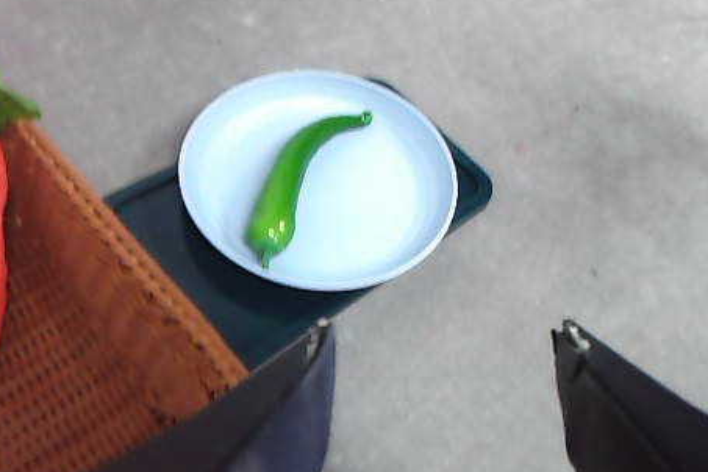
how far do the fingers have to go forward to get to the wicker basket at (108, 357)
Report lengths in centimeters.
24.5 cm
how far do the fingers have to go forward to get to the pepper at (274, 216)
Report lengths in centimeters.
34.0 cm
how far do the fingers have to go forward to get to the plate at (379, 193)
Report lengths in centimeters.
40.0 cm
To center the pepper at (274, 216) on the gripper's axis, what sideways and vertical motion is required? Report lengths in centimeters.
left: 12.0 cm / down: 10.8 cm
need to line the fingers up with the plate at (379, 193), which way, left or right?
left
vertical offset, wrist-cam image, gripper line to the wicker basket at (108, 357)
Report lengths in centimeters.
down: 16.0 cm
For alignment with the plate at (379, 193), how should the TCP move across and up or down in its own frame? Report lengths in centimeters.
left: 5.3 cm / down: 11.3 cm
